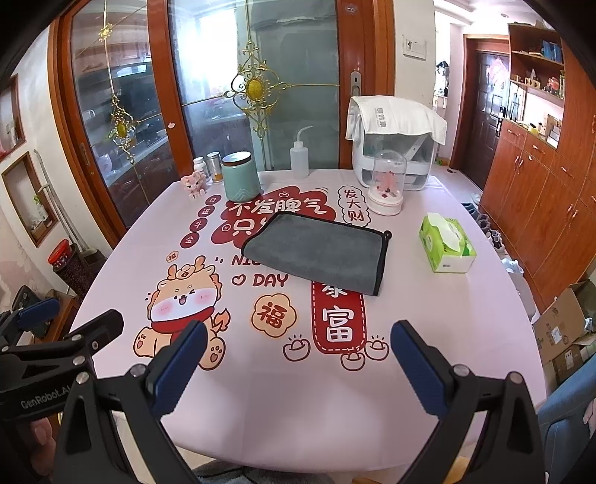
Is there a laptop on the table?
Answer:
No, there is no laptop on the table.
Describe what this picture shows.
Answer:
Two black robot arms reach toward a round table with a printed pale pink cover, which holds a dark grey cloth and several household items, in a room with glass sliding doors and wooden cabinets.
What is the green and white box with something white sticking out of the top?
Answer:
It is a pack of tissues.
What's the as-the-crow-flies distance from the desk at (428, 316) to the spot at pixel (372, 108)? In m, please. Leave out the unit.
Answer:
0.552
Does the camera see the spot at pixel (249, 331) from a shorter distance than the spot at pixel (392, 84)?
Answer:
yes
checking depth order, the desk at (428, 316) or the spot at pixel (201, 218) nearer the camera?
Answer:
desk at (428, 316)
